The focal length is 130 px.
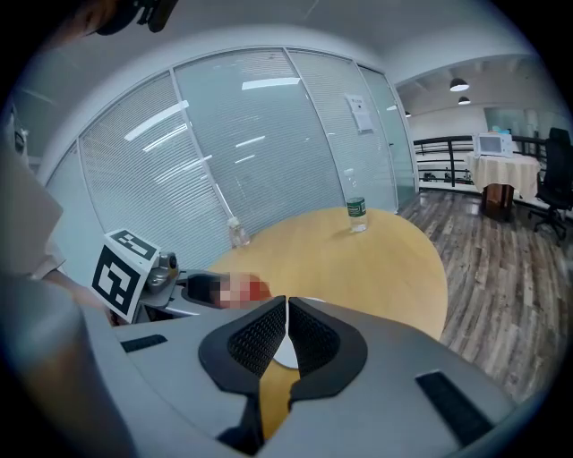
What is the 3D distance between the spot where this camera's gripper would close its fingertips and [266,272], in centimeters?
38.9

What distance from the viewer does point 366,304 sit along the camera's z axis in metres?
0.23

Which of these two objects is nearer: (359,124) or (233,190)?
(233,190)

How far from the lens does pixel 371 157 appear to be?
1361 mm

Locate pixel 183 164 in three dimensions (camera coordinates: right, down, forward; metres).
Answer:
(-0.734, -0.461, 0.749)

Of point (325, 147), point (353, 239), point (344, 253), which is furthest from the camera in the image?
point (325, 147)

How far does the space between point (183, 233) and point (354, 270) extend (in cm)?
108.4

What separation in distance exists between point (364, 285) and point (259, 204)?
35.99 inches

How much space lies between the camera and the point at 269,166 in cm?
98.4

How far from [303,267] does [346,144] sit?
1.37 metres

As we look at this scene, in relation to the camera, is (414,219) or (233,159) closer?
(233,159)

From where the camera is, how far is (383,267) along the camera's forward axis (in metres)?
0.29

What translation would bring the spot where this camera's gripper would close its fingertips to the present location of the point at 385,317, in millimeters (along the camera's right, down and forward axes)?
(186, 107, 85)

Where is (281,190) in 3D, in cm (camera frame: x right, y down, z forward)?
(-5.4, -31.7, 106.7)

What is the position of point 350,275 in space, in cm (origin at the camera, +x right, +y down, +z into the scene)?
(16.0, 11.6, 32.0)

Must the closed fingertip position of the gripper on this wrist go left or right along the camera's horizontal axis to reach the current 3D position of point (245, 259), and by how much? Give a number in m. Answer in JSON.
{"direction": "left", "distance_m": 0.199}

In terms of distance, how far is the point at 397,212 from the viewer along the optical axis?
1.79 metres

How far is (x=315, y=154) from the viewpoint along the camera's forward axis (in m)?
1.10

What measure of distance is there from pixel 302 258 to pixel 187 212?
2.904 feet

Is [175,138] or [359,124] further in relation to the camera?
[359,124]

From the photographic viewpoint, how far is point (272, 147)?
3.132 ft

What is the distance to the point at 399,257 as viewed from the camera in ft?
0.96

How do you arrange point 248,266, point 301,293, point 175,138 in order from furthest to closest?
point 175,138, point 248,266, point 301,293

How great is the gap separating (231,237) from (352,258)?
0.68 meters

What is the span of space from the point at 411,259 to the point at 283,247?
1.543 feet

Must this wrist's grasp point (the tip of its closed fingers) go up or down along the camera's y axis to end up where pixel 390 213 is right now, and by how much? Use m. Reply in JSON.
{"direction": "up", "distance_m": 0.124}

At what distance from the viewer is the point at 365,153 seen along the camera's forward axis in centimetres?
131.4
